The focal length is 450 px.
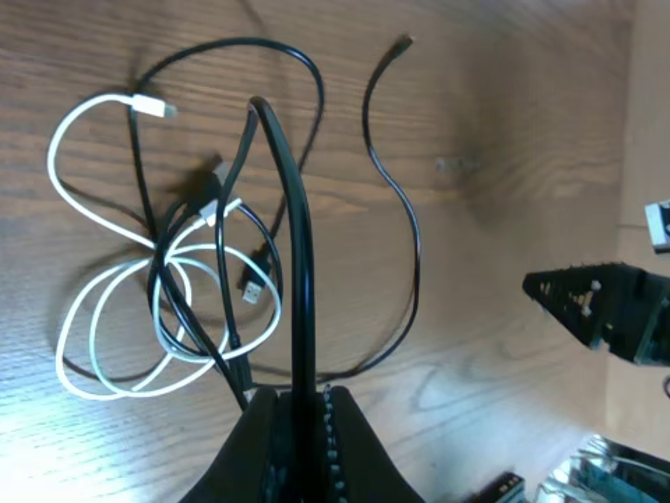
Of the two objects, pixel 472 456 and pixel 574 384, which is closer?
pixel 472 456

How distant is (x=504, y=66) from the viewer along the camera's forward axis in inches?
21.53

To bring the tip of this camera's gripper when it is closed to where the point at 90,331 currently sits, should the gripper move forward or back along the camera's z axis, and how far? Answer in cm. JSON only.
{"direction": "forward", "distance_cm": 17.3}

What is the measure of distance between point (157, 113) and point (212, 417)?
218mm

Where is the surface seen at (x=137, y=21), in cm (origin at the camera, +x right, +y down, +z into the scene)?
(-12.2, -14.1, 27.0)

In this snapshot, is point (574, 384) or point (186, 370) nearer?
point (186, 370)

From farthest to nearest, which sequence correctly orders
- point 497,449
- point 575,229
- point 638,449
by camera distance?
point 638,449, point 575,229, point 497,449

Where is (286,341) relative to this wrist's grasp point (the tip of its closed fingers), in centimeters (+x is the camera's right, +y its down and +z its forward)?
(-3.2, 4.0, 27.4)

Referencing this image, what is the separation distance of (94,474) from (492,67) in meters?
0.546

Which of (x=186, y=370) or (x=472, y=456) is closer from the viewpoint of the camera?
(x=186, y=370)

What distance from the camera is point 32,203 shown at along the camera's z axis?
0.792ft

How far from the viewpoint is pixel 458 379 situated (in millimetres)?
546

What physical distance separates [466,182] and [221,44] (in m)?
0.315

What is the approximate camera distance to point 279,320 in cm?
36.3

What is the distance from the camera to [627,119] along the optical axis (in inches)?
32.20

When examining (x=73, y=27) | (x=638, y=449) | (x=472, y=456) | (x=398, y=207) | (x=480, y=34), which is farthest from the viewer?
(x=638, y=449)

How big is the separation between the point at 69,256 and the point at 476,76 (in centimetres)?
44.8

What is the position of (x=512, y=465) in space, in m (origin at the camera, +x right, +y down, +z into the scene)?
(0.254, 0.307, 0.663)

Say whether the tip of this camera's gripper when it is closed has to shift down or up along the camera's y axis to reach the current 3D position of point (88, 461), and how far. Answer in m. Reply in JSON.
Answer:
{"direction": "down", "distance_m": 0.099}

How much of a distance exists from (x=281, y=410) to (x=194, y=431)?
273mm

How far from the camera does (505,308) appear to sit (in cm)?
60.2

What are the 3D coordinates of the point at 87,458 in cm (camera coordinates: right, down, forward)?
(-15.6, 13.1, 27.3)

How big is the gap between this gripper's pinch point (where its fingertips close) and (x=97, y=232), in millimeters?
224

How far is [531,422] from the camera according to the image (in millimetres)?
686

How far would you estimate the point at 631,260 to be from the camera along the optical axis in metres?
0.836

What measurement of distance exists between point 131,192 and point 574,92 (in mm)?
644

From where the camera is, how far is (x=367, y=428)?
0.076m
